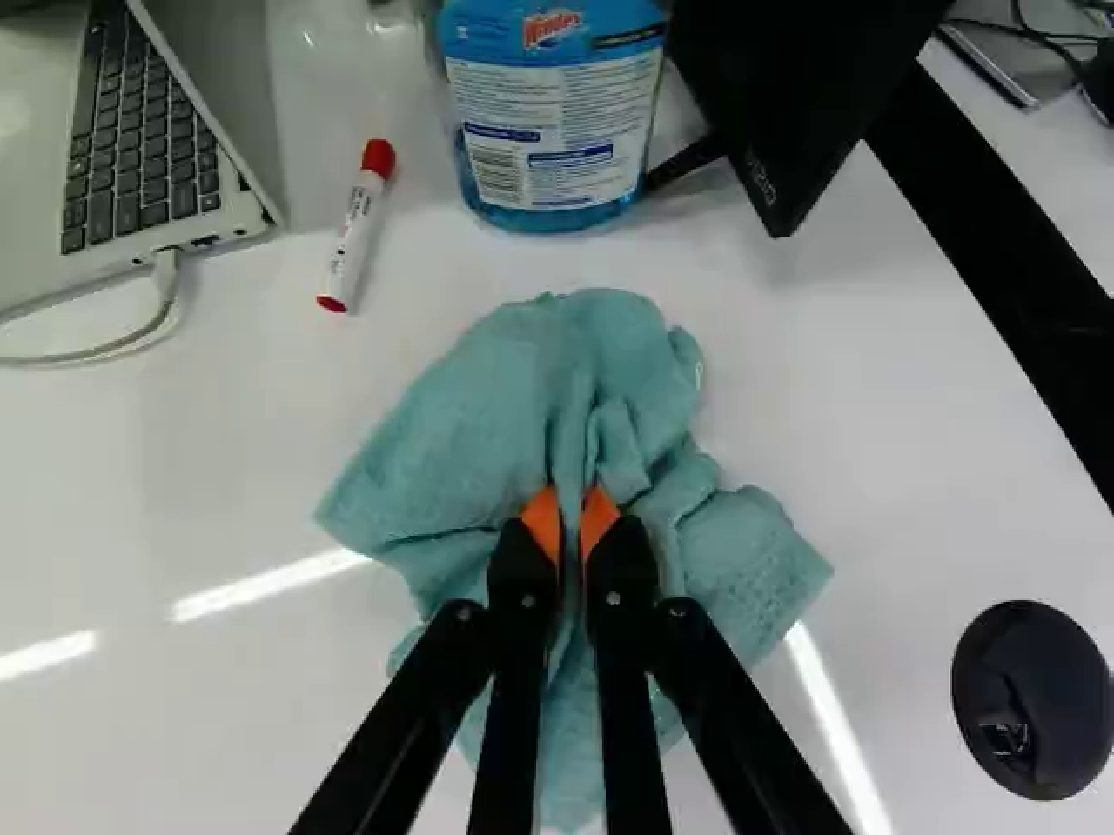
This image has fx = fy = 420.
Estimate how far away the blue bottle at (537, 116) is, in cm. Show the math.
Real size ≈ 9.6 cm
Edge pixels: (456, 116), (655, 116)
Apparent size = 655 − 456 = 199 px
Distance = focal length × real size / apparent size = 420 × 9.6 / 199 = 20.3 cm
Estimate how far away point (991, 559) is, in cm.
21.1
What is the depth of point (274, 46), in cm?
31.1
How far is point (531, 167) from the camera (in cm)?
21.3
